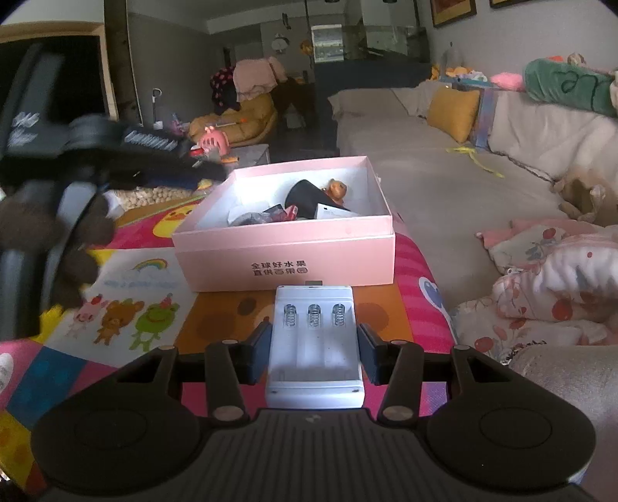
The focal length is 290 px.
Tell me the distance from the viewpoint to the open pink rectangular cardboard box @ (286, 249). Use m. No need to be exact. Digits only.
0.24

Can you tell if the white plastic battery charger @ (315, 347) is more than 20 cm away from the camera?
no

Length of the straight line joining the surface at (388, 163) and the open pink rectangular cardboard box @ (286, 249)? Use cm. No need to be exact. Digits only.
71

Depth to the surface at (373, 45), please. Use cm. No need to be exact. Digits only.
199

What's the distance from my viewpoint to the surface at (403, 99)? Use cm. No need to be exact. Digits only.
181

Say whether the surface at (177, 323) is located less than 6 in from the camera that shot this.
no

